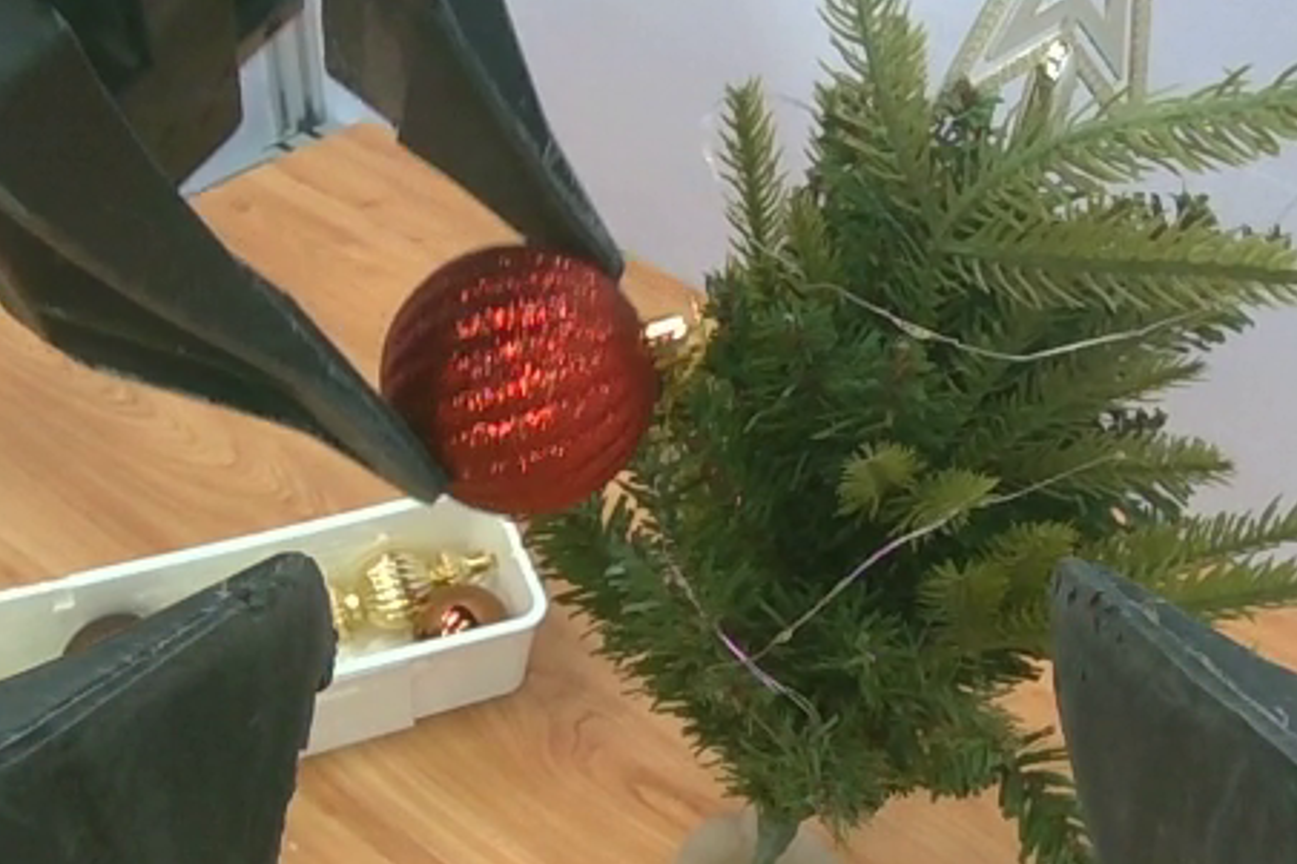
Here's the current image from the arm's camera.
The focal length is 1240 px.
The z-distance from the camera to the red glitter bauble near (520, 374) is 0.241 m.
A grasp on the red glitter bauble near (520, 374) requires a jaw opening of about 0.050 m.
